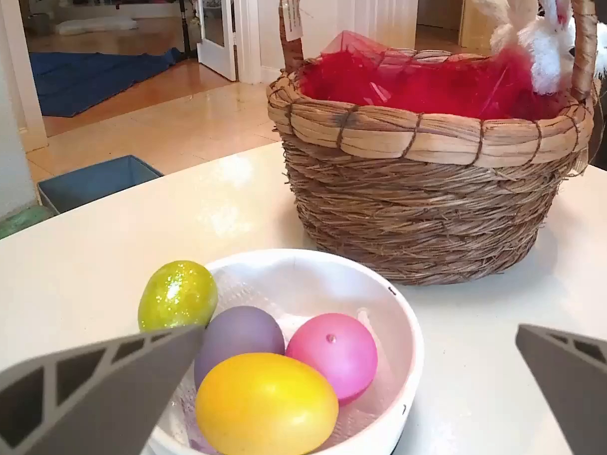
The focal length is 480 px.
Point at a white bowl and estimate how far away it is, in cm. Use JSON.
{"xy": [308, 282], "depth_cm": 28.2}
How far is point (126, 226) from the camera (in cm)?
39.6
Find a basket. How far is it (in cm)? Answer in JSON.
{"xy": [423, 197], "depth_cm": 29.3}
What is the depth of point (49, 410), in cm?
6.8
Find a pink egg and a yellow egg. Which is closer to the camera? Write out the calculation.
Pink egg: at (335, 344), depth ≈ 20.3 cm
Yellow egg: at (263, 406), depth ≈ 16.9 cm
Comparison: 16.9 < 20.3
Closer to the camera: yellow egg
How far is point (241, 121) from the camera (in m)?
2.909
